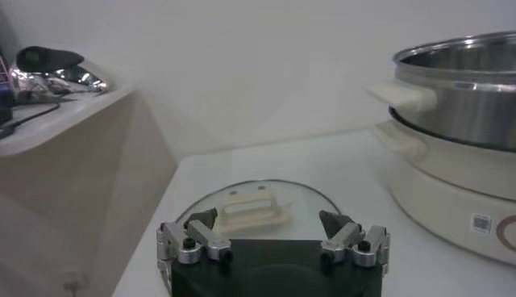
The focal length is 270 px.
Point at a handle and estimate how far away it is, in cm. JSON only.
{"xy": [407, 97], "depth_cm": 28.8}
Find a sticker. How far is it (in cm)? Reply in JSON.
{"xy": [480, 223], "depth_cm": 29.1}
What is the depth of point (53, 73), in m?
0.54
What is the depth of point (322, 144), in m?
0.65
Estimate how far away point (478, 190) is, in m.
0.28
